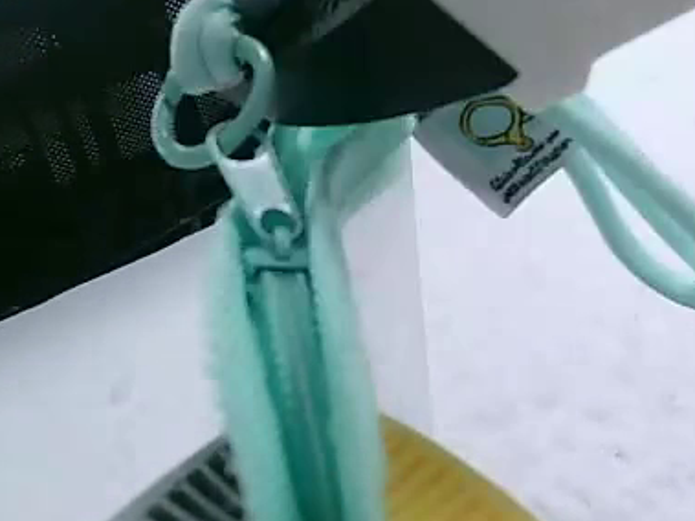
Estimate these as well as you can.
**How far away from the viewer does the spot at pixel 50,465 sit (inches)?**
15.7

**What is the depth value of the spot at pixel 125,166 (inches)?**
26.1

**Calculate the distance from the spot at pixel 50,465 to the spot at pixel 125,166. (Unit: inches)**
12.5

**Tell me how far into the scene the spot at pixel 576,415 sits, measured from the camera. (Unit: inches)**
14.1

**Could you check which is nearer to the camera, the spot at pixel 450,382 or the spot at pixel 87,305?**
spot at pixel 450,382

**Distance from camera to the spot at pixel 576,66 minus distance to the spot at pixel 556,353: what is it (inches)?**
-10.9

